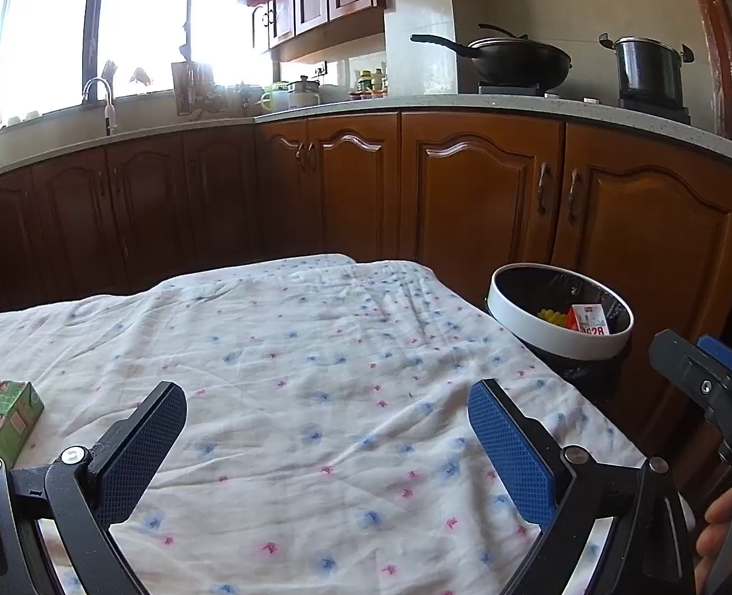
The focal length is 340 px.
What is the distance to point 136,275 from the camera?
1269 mm

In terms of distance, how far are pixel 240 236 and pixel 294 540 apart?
62.17 inches

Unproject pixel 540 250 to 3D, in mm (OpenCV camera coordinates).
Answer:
(381, -96, 677)

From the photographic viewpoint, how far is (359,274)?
18.63 inches

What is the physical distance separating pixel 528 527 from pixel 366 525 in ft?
0.318

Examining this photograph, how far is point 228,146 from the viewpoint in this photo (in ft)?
4.469

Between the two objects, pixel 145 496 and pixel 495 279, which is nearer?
pixel 145 496

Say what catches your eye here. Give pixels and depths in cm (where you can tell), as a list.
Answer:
- wok [514, 59]: 69.1 cm
- pot [647, 67]
- table [317, 341]: 33.3 cm
- white-rimmed trash bin [558, 312]: 41.7 cm
- green drink carton [5, 421]

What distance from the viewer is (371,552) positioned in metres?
0.149

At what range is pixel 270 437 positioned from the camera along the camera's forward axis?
0.224 m

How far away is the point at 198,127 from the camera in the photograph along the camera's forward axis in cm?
123.6

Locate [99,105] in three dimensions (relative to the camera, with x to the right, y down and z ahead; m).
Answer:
(-1.392, -1.030, 1.218)

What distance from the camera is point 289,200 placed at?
4.460ft

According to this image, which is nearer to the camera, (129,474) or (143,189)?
(129,474)

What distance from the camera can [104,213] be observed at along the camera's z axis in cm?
108.6

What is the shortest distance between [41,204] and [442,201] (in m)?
1.466
